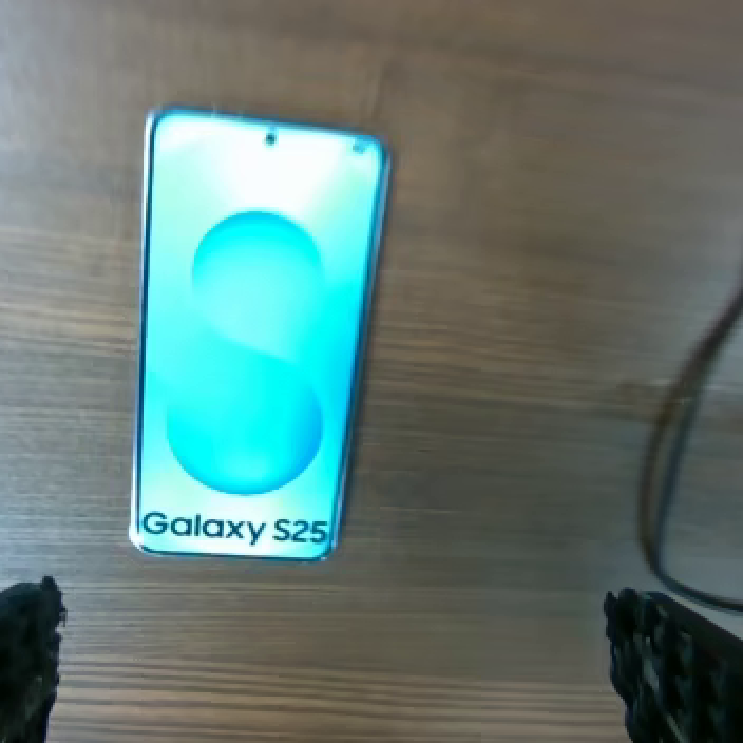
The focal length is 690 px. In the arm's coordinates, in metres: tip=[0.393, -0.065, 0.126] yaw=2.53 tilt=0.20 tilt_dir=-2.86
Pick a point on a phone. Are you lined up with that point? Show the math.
Phone: pixel (258, 338)
Where the gripper would land: (293, 365)
Offset right in the image ≈ -0.011 m
Offset up in the image ≈ 0.008 m
Image right, in the arm's axes = (cos(yaw), sin(yaw)) = (cos(2.53), sin(2.53)) = (-0.819, 0.574)
Image up, in the arm's axes = (-sin(yaw), cos(yaw)) = (-0.574, -0.819)
Move = offset right * image right + offset up * image up = -0.011 * (-0.819, 0.574) + 0.008 * (-0.574, -0.819) = (0.004, -0.013) m
Goal = tip + move = (0.393, -0.065) + (0.004, -0.013) = (0.397, -0.078) m
Length of the move = sqrt(0.004^2 + (-0.013)^2) = 0.014 m
Lined up (within 0.02 m)? 0.014 < 0.02, so yes
